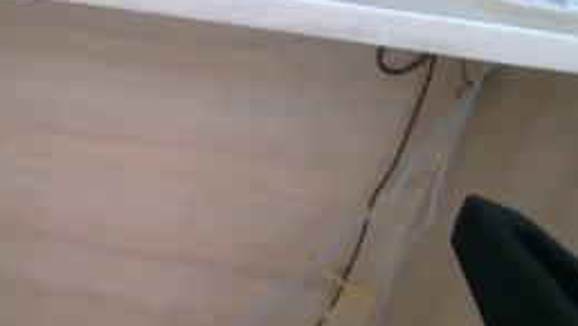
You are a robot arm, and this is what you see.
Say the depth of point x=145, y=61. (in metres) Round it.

roughly 0.89 metres

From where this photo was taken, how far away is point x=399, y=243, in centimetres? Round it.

roughly 104 centimetres

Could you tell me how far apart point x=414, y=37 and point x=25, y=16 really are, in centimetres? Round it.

roughly 62 centimetres

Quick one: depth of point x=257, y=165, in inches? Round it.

roughly 39 inches

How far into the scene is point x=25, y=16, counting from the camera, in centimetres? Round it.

roughly 85 centimetres

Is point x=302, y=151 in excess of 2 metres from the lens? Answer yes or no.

no

